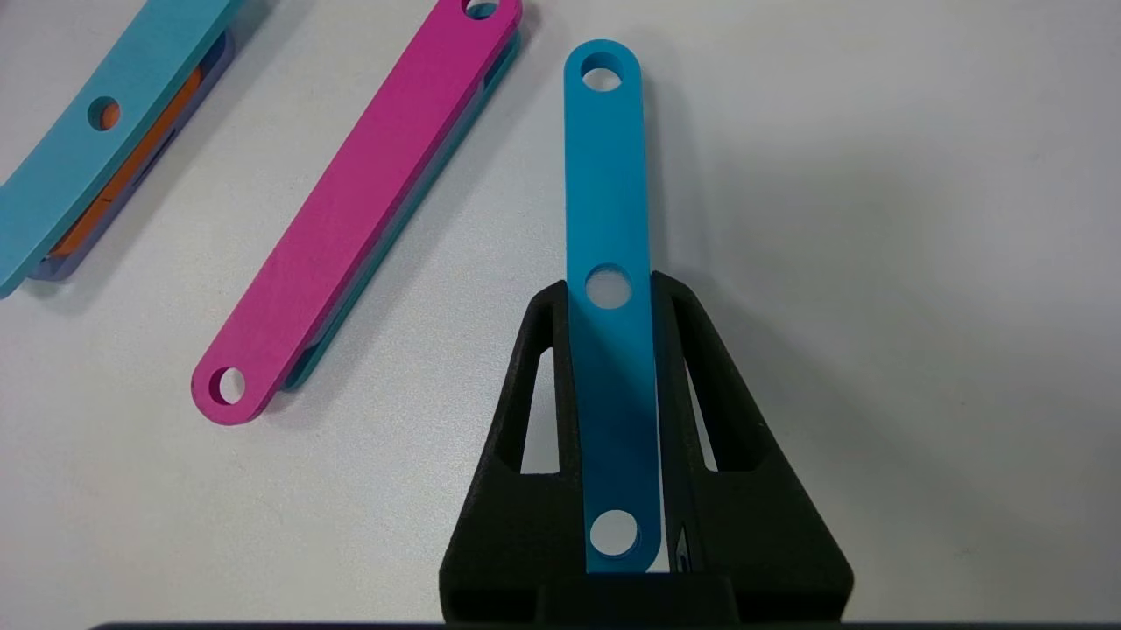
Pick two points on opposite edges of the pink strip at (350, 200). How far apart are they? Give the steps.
True size ≈ 2.0 cm
Edge pixels: (319, 180), (387, 224)
Apparent size = √((387 − 319)² + (224 − 180)²) = 81 px
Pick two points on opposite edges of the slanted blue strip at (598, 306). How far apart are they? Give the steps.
True size ≈ 1.8 cm
Edge pixels: (569, 308), (651, 304)
Apparent size = √((651 − 569)² + (308 − 304)²) = 82 px
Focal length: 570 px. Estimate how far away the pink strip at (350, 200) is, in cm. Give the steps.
Depth = focal length × true size ÷ apparent size = 570 × 2.0 ÷ 81 = 14.1 cm
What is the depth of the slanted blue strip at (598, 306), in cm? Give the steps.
Depth = focal length × true size ÷ apparent size = 570 × 1.8 ÷ 82 = 12.5 cm
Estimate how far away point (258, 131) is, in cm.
15.6
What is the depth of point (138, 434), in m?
0.15
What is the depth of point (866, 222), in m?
0.14
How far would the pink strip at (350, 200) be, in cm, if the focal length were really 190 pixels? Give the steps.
Depth = focal length × true size ÷ apparent size = 190 × 2.0 ÷ 81 = 4.7 cm
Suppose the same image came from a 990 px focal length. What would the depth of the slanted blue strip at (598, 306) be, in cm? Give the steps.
Depth = focal length × true size ÷ apparent size = 990 × 1.8 ÷ 82 = 21.7 cm
